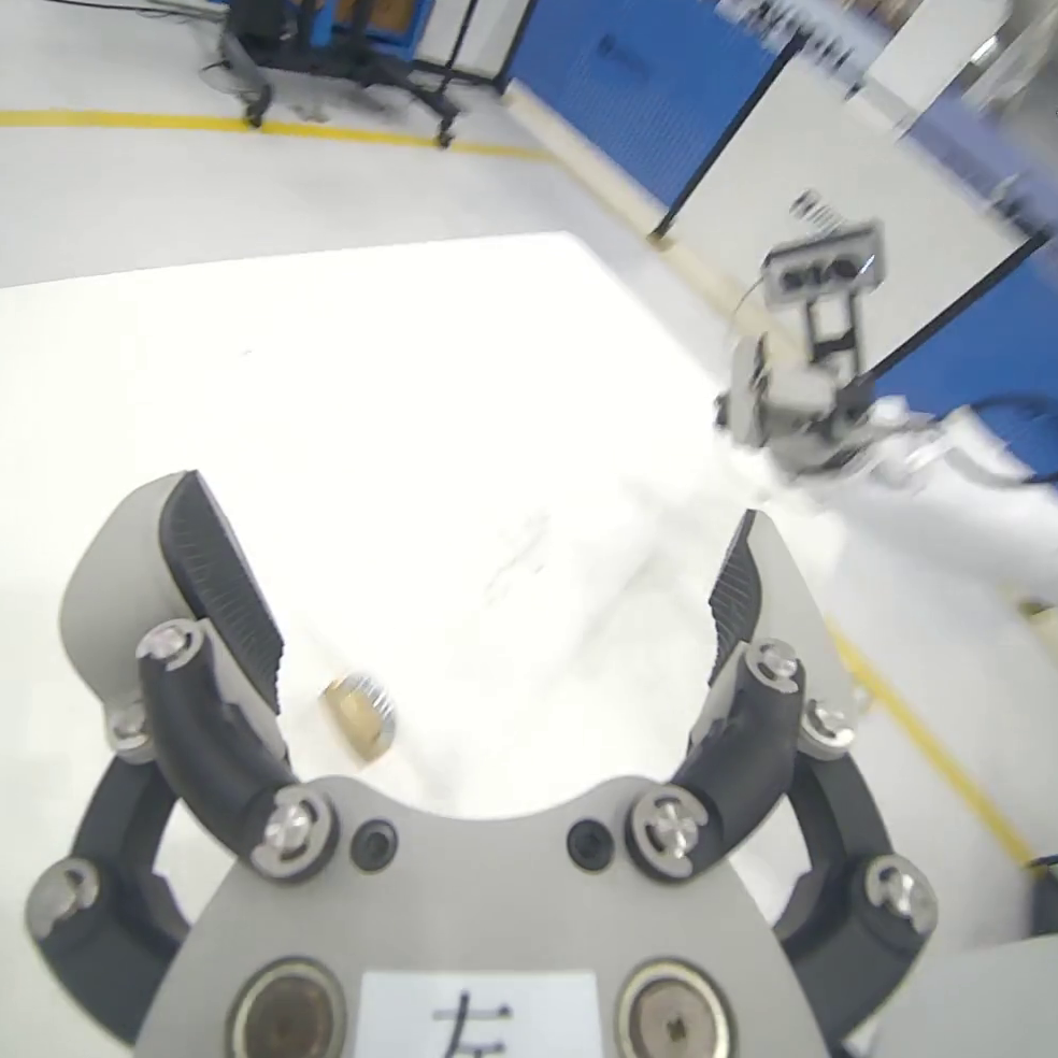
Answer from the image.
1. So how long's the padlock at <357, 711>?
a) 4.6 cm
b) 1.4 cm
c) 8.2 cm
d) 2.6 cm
a
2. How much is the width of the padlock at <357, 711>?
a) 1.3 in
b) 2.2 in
a
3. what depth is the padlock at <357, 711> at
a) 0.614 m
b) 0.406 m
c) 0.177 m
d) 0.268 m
d
